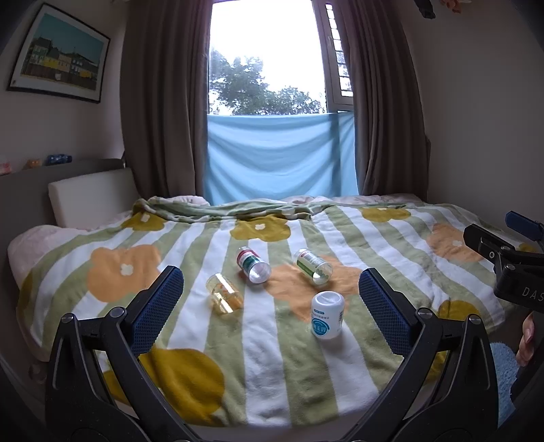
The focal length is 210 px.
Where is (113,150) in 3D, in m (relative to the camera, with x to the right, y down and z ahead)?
(-1.008, -0.402, 1.021)

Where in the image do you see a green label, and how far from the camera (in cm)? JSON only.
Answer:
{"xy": [313, 267], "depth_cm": 51.7}

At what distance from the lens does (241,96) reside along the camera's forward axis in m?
1.277

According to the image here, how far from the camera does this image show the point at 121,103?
102.0 cm

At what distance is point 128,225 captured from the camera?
76.7 cm

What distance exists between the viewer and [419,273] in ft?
1.611

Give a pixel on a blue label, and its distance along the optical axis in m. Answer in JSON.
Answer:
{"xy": [320, 326], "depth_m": 0.337}

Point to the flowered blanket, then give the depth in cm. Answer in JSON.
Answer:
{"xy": [272, 367], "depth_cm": 29.4}

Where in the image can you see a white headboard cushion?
(88, 197)

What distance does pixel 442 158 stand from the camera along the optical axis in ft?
3.303

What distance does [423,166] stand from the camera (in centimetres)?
119.0

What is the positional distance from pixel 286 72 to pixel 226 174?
85.6 cm

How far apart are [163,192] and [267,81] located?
3.375 feet

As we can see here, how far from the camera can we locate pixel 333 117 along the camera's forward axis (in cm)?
132.4

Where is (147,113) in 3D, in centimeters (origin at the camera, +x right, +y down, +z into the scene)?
(-80.6, -65.0, 109.1)

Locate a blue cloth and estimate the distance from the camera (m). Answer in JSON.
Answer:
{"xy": [279, 153], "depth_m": 1.349}

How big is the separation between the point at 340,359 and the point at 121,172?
4.352ft

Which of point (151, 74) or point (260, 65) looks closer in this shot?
point (151, 74)

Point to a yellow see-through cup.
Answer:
(224, 298)

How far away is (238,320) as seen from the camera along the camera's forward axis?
1.350ft

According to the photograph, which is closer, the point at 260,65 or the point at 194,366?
the point at 194,366

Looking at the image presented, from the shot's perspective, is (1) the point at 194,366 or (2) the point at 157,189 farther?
(2) the point at 157,189
